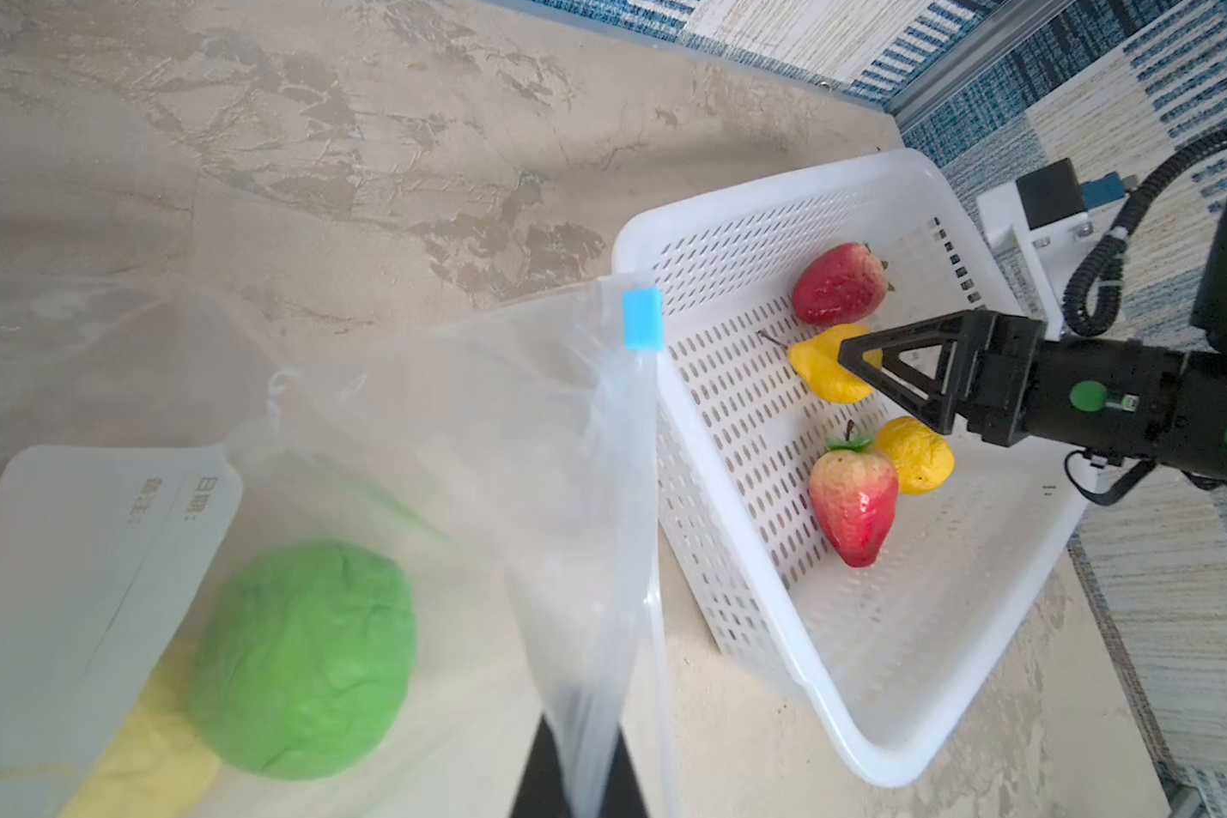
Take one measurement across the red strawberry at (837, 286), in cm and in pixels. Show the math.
Real size ≈ 7.1 cm
Endpoints: (792, 300), (885, 272)
Size in pixels = √((885 − 792)² + (300 − 272)²) = 97 px
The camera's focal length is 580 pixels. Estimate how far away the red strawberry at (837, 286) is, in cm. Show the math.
Depth = focal length × real size / size in pixels = 580 × 7.1 / 97 = 42.5 cm
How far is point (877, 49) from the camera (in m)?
0.63
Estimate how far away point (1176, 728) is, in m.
0.56
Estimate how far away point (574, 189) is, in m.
0.41
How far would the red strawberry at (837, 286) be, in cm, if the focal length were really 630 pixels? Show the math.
Depth = focal length × real size / size in pixels = 630 × 7.1 / 97 = 46.1 cm
